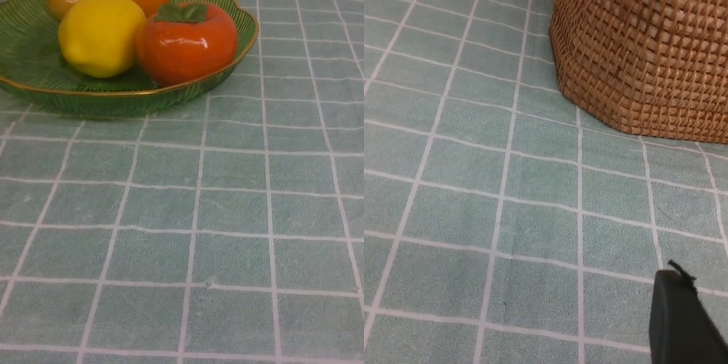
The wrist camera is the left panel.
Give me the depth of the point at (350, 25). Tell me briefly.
The range from the camera to the point at (350, 25) is 51 centimetres.
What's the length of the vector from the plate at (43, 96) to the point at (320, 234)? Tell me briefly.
distance from the plate at (43, 96) to the point at (320, 234) is roughly 22 centimetres
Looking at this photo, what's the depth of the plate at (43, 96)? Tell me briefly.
The depth of the plate at (43, 96) is 35 centimetres.
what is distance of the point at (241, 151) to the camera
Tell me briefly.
Measured from the camera, the point at (241, 151) is 35 centimetres away.
